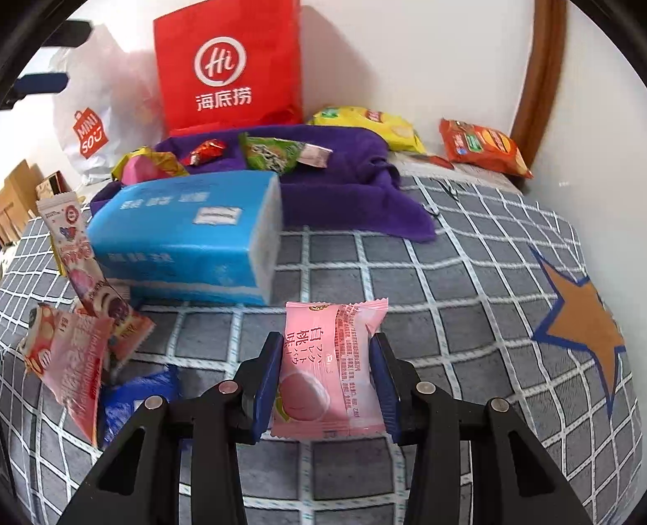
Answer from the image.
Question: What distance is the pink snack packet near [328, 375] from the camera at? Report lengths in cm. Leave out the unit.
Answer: 9.2

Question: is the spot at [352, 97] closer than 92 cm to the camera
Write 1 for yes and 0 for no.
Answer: 1

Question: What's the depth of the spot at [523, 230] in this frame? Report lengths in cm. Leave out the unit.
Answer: 23.5

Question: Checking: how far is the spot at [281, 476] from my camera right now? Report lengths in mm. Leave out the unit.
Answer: 87

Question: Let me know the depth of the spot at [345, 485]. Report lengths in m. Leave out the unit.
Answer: 0.083

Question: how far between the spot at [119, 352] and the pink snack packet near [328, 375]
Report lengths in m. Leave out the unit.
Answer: 0.144

